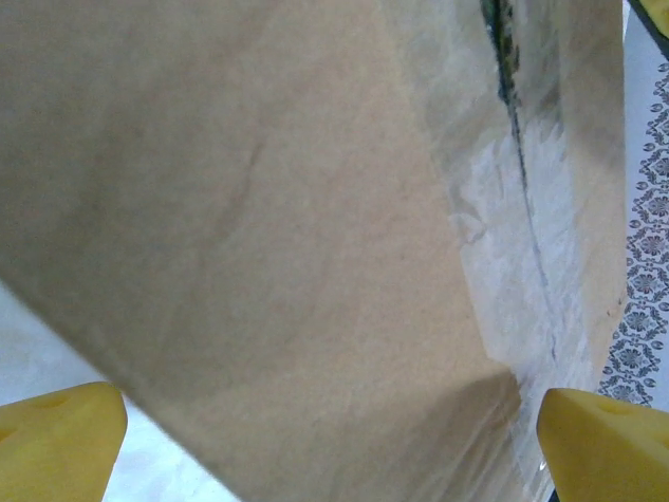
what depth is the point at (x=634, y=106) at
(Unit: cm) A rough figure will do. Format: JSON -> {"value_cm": 66}
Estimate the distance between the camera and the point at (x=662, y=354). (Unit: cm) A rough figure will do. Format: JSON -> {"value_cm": 62}
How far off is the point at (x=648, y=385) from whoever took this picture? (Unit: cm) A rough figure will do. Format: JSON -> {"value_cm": 63}
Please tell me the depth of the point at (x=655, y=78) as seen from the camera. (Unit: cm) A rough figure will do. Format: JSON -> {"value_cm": 64}
